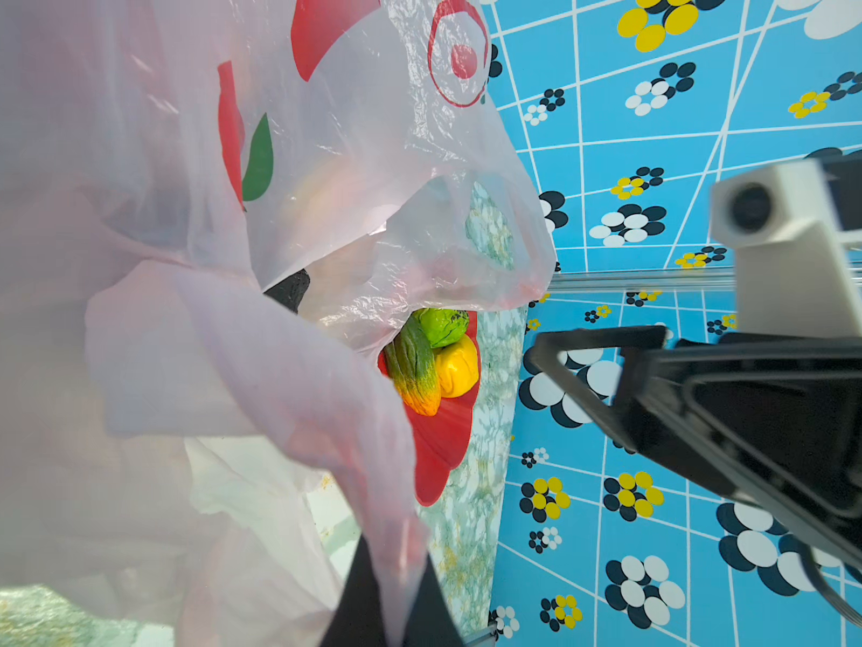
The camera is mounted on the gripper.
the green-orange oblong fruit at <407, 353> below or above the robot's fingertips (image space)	above
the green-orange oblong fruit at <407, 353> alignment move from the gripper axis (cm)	right by 2; down by 13
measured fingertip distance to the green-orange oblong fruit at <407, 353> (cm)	29
